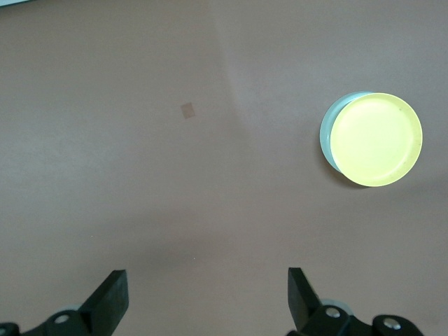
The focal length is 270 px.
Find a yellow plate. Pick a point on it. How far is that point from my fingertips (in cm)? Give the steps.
Where the fingertips would meet: at (209, 273), depth: about 16.4 cm
Yellow plate: at (376, 136), depth: about 54.5 cm
Ahead = object depth - fingertip depth = 54.5 - 16.4 = 38.1 cm
Right of the fingertips: about 31.5 cm
Down from the fingertips: about -13.3 cm
Straight-line distance = sqrt(ahead^2 + right^2 + down^2) = sqrt(38.1^2 + 31.5^2 + (-13.3)^2) = 51.2 cm
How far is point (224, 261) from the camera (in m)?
0.59
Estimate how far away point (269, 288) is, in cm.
59.5
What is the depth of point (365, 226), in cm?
58.3
